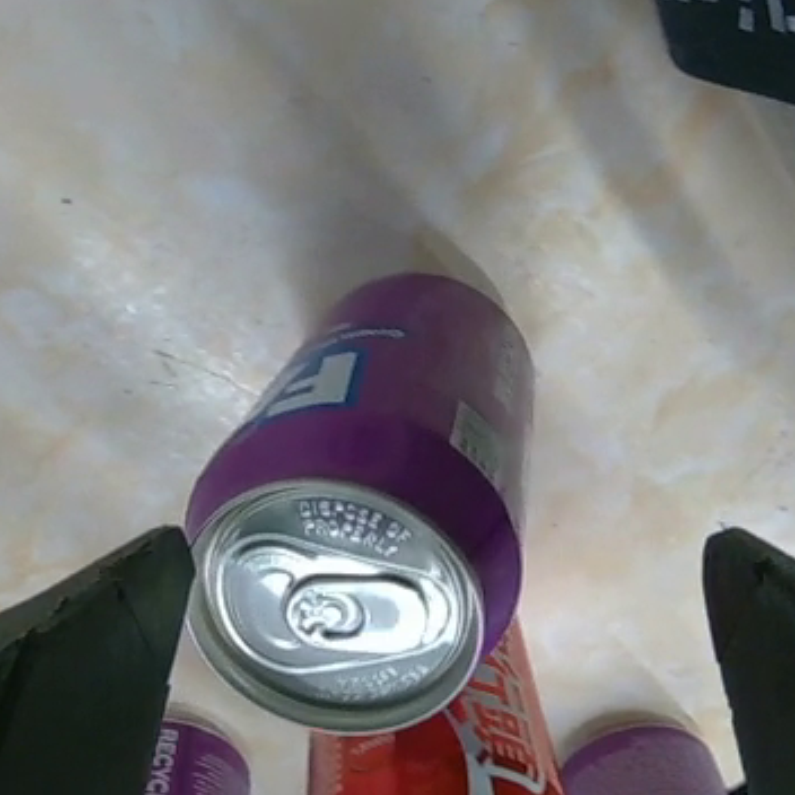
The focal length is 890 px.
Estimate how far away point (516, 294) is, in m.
0.25
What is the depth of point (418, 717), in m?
0.17
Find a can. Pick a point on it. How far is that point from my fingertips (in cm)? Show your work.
Where the fingertips would meet: at (448, 553), depth ≈ 14.9 cm
Can: at (353, 522), depth ≈ 14.9 cm
Forward = object depth - fingertip depth = 14.9 - 14.9 = 0.0 cm
Right of the fingertips ≈ -1.6 cm
Down from the fingertips ≈ -0.5 cm
Total distance = sqrt(forward^2 + right^2 + down^2) = sqrt(0.0^2 + (-1.6)^2 + (-0.5)^2) = 1.7 cm
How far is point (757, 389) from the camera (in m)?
0.27
